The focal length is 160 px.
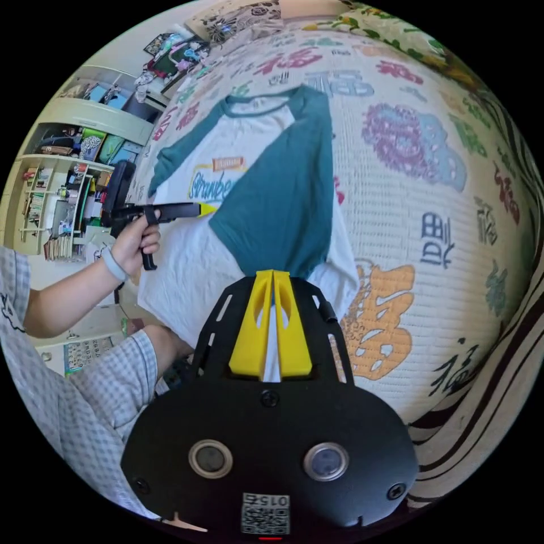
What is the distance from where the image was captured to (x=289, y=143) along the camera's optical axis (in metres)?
0.189

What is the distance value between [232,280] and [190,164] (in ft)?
0.978

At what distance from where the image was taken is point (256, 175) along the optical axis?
0.215 m

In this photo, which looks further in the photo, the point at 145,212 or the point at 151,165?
the point at 151,165

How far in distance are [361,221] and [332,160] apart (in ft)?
0.293

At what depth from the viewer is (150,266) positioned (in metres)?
0.230

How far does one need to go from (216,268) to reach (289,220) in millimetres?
144

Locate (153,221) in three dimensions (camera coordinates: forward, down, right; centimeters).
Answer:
(19.7, -8.5, -18.5)

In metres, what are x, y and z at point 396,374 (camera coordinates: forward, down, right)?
(0.150, 0.129, 0.163)

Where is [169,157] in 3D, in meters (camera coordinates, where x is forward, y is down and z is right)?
(0.325, -0.346, -0.301)

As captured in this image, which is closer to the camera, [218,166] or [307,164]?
[307,164]

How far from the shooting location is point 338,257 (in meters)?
0.179

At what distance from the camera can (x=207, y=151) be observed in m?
0.261

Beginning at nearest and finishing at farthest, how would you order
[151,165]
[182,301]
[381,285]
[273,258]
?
[381,285] < [273,258] < [182,301] < [151,165]

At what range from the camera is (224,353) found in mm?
64

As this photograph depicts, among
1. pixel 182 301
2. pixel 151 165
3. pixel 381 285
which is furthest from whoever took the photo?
pixel 151 165

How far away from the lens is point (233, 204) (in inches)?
9.30

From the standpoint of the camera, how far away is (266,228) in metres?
0.215

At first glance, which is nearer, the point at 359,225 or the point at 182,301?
the point at 359,225

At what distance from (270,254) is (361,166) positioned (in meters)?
0.169

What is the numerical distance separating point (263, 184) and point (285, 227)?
0.252 feet

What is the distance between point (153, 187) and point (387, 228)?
1.961ft

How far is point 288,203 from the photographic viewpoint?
19.9 centimetres
